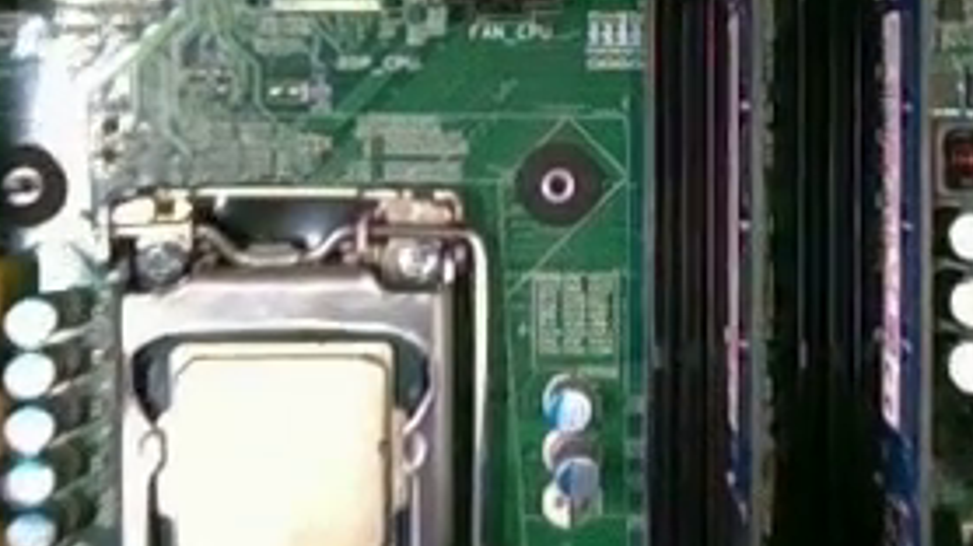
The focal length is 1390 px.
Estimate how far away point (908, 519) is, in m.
0.175
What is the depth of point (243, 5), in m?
0.198
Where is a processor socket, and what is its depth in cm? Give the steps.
Position in the image: (274, 488)
Edge pixels: (162, 465), (393, 465)
Apparent span = 393 - 162 = 231 px
Actual span ≈ 3.2 cm
Distance = focal length · actual span / apparent span = 1390 · 3.2 / 231 = 19.3 cm
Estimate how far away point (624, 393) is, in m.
0.200
